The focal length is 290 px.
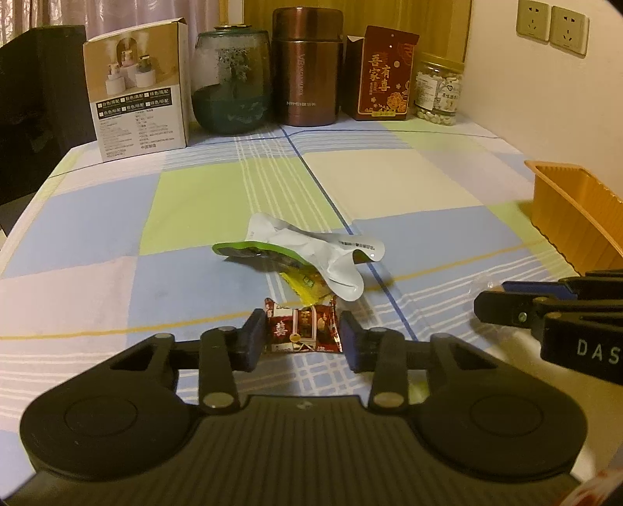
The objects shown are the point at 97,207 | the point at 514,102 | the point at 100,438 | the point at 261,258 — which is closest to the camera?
the point at 100,438

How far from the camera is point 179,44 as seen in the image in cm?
27.5

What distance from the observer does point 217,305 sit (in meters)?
0.180

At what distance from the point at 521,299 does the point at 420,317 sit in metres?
0.074

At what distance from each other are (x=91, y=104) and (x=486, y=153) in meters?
0.608

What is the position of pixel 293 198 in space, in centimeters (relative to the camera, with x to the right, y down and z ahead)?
(-0.9, -4.6, 27.8)

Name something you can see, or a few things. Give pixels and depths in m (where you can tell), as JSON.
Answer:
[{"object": "glass jar", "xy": [232, 82]}, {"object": "nut jar", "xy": [438, 93], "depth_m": 0.455}, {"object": "white box", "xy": [136, 101], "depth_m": 0.300}, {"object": "brown flask", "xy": [308, 66], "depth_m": 0.371}, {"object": "dark chair", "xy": [35, 101]}, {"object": "red wrapped candy", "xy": [302, 329], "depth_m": 0.160}]

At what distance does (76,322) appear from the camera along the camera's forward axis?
154 mm

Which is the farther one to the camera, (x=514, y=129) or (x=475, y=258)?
(x=514, y=129)

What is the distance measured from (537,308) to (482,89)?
2.056ft

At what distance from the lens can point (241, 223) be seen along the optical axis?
0.245 metres

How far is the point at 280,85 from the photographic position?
1.314ft

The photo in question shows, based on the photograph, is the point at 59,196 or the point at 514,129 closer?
the point at 59,196

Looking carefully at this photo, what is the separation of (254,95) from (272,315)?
329 millimetres

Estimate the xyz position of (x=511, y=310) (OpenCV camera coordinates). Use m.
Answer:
(0.109, 0.033, 0.121)

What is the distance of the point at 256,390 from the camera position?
0.140 meters

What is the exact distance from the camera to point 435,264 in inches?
8.47

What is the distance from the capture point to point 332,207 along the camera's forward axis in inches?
10.61
